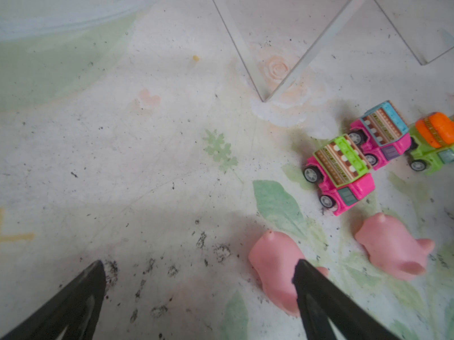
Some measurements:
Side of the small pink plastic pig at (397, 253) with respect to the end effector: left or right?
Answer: Relative to the gripper, the small pink plastic pig at (397, 253) is on the right.
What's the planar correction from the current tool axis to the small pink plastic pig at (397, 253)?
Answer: The sideways and vertical offset from the gripper's axis to the small pink plastic pig at (397, 253) is 13.8 cm to the right and 2.4 cm down.
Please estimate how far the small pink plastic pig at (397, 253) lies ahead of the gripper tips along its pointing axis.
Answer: Only counting the approach direction, the small pink plastic pig at (397, 253) is forward of the fingertip plane by 3.0 cm.
